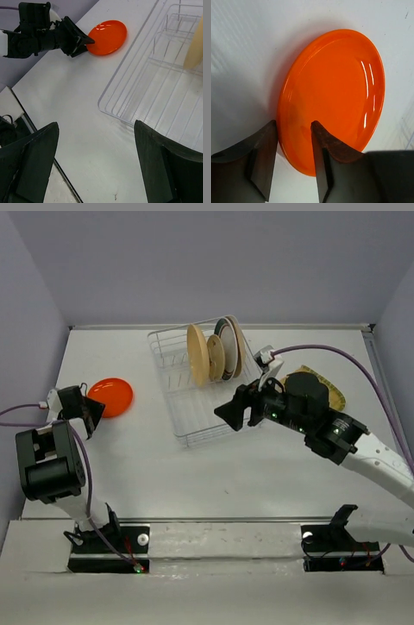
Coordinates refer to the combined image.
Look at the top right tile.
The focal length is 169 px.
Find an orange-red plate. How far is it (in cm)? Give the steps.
Location: (333, 90)
Endpoints: (299, 171), (361, 34)
Apparent span = √((361 - 299)² + (171 - 34)²) = 150 px
Real span ≈ 14.3 cm
Distance = focal length × real span / apparent span = 169 × 14.3 / 150 = 16.1 cm
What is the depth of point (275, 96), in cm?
14.3
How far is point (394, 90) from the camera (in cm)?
25.6
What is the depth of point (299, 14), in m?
0.140
